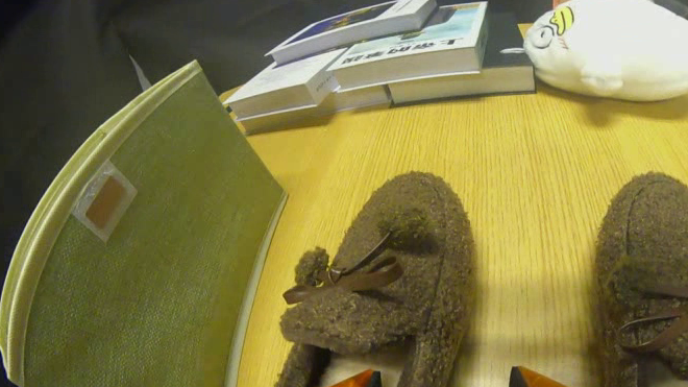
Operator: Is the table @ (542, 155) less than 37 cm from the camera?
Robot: yes
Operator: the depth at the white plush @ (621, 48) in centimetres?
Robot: 19.9
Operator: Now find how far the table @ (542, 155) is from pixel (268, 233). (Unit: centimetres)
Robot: 25.0
